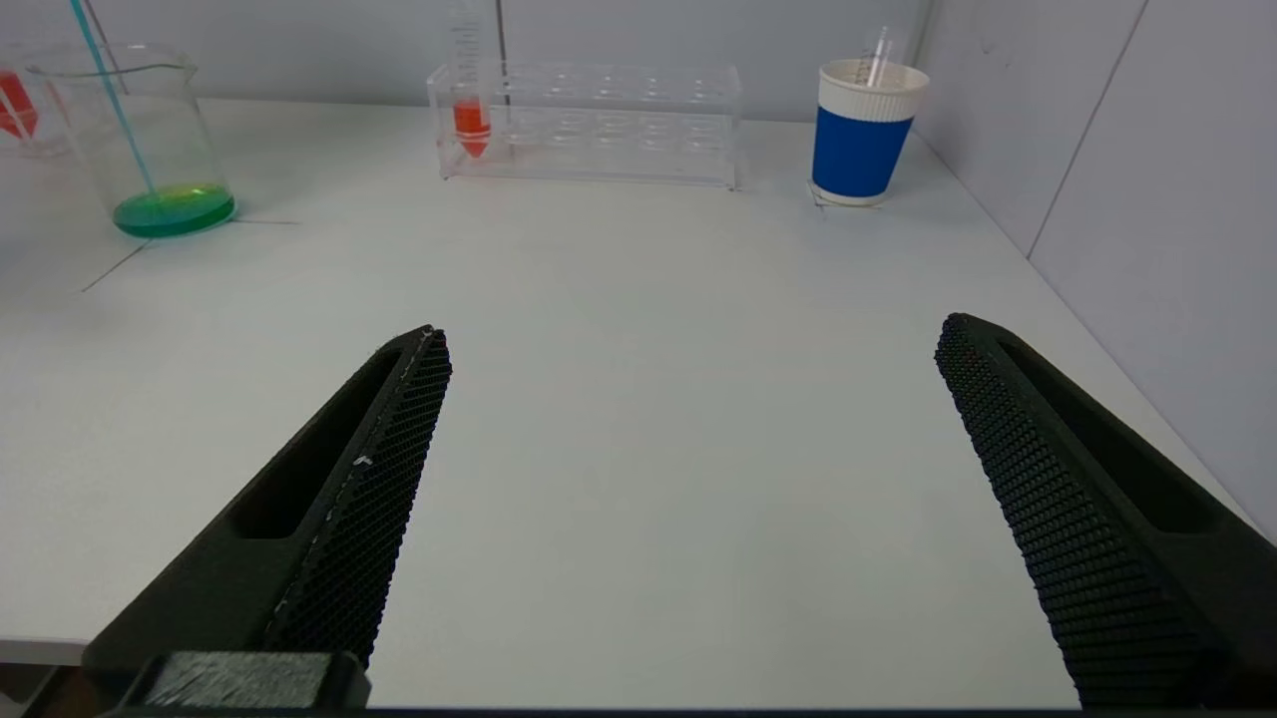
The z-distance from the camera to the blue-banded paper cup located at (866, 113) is 452 mm.
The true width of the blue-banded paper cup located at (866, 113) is 64 mm.
